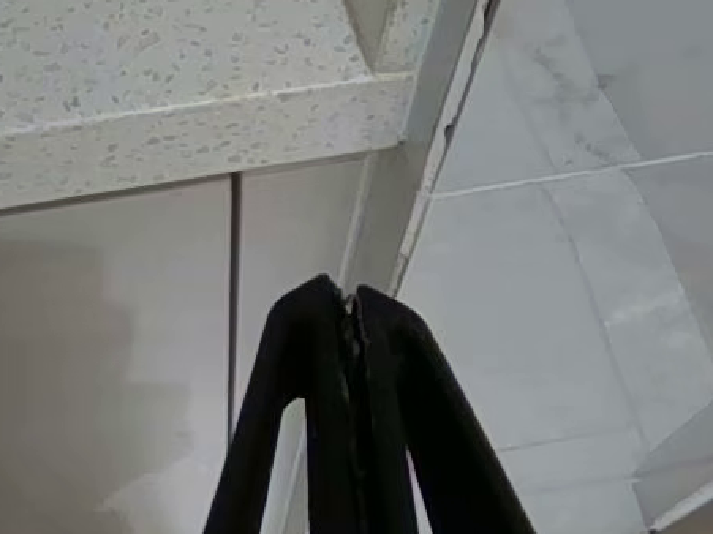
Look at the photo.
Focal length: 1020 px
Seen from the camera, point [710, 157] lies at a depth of 44 cm.
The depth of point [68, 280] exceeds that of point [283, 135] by 8 cm.
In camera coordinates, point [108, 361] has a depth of 53 cm.
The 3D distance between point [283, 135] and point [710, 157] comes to 19 cm.
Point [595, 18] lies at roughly 33 cm from the camera.
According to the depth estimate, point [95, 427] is 63 cm from the camera.
